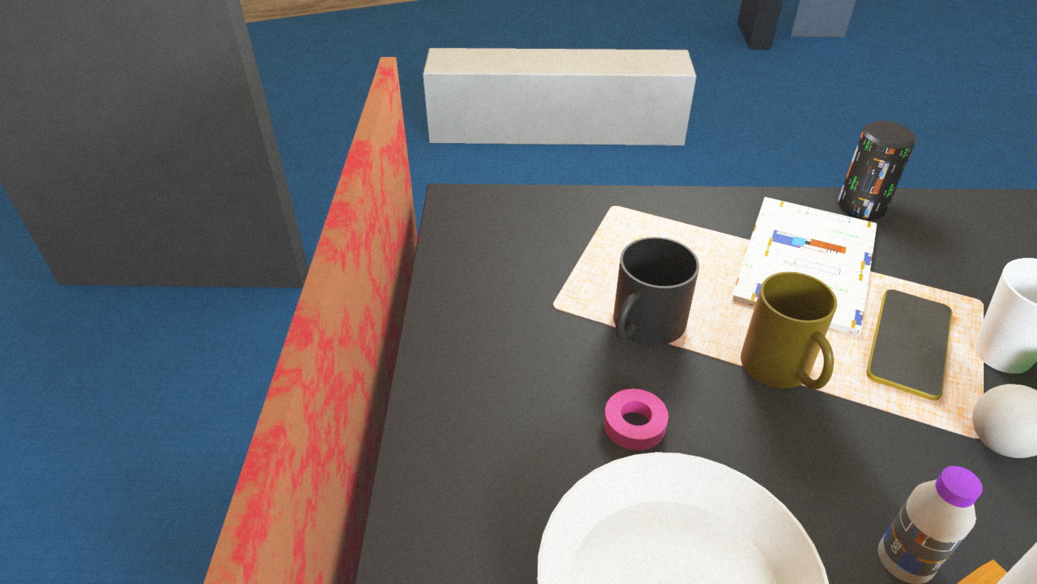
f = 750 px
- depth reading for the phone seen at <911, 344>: 34 in
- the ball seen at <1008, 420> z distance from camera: 28 in
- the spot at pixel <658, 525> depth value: 27 in
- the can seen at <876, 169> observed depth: 39 in
